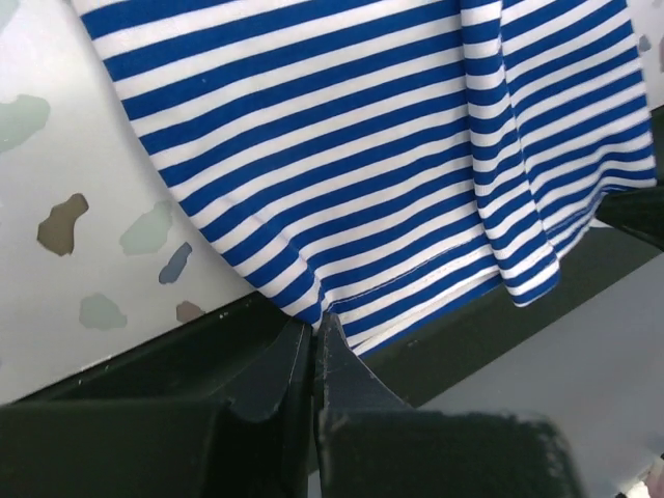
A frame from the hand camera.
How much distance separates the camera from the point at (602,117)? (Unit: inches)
Roughly 6.5 inches.
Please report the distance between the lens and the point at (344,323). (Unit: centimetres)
Roughly 15.8 centimetres.
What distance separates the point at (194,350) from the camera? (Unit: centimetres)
Roughly 15.0 centimetres.
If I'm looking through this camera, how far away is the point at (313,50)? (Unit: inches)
Roughly 4.8 inches.
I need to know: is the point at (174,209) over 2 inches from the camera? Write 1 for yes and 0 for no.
1
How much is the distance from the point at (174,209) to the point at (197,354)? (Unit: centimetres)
Roughly 5.7 centimetres.
